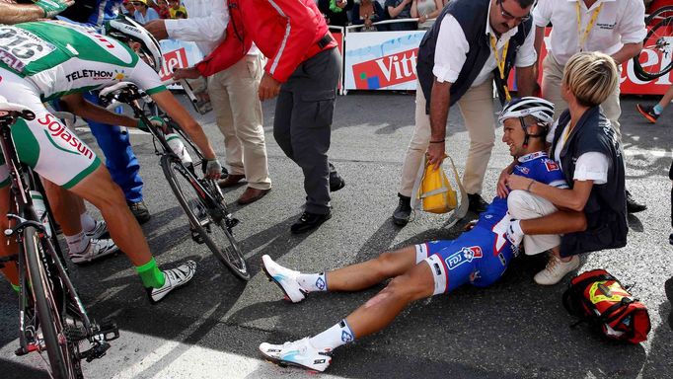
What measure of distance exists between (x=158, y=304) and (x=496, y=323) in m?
1.96

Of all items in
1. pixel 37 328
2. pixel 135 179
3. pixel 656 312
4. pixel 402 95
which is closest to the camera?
pixel 37 328

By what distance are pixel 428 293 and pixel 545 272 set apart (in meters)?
0.81

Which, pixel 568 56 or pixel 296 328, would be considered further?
pixel 568 56

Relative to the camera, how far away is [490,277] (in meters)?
2.65

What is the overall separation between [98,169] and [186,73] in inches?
54.6

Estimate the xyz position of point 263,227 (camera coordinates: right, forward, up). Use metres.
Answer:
(-0.57, 3.83, -0.30)

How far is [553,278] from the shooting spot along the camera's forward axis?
282 cm

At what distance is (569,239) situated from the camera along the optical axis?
8.72 feet

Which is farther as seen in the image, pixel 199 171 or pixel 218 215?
pixel 199 171

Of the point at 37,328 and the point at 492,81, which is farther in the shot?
the point at 492,81

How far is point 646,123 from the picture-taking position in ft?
18.1

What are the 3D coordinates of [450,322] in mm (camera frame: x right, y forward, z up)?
(604, 2586, -704)

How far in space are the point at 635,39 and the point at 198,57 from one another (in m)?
7.39

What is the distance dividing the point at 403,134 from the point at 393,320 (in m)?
3.58

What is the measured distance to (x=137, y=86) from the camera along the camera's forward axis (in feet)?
8.89

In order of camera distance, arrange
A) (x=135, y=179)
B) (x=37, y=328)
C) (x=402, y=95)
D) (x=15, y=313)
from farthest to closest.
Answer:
(x=402, y=95) → (x=135, y=179) → (x=15, y=313) → (x=37, y=328)

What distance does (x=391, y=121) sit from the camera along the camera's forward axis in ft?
21.3

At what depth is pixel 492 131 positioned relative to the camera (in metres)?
3.50

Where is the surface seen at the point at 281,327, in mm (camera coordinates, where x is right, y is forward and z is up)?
(-298, 2652, -749)

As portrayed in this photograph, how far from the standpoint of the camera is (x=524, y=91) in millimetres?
3334

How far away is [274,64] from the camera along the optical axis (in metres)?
3.24

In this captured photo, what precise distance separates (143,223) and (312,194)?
1492 millimetres
